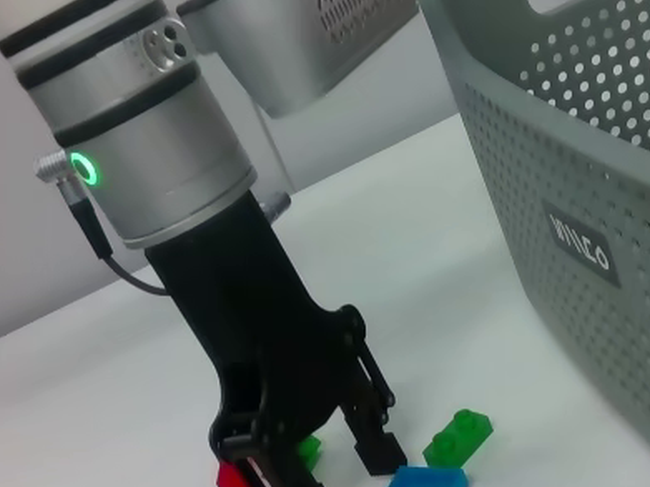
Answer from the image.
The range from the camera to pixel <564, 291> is 16 in.
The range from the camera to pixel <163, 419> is 23 in.
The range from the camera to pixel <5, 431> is 25 in.
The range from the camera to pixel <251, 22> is 13 in.
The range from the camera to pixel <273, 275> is 15 in.
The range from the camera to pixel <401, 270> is 25 in.
